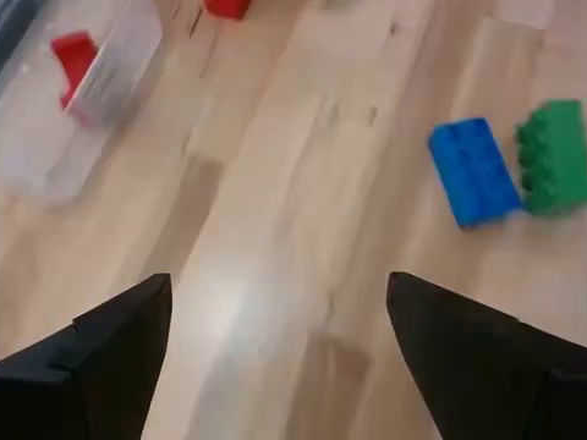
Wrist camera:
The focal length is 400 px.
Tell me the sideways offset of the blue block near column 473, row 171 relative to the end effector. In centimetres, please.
13.2 centimetres right
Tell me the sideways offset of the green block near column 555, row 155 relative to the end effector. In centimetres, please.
17.3 centimetres right
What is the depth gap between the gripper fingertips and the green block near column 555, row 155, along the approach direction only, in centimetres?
about 13.4 centimetres
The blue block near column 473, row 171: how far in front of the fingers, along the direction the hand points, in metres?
about 0.143 metres
